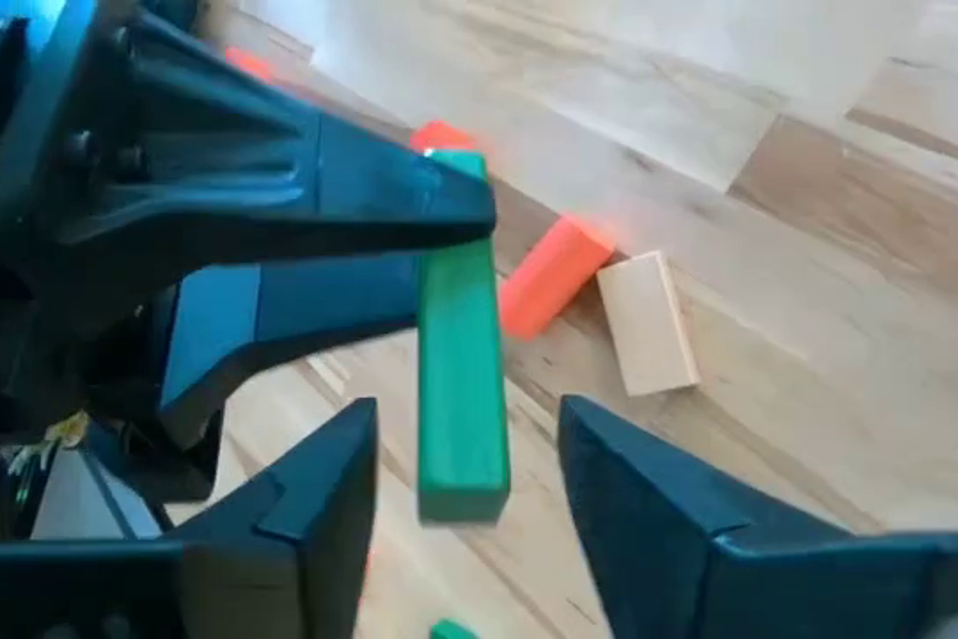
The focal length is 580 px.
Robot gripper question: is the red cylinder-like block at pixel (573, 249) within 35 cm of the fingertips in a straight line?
yep
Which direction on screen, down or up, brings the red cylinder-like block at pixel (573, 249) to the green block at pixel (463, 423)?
down
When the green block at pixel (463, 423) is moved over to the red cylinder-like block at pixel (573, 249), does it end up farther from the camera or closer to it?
farther
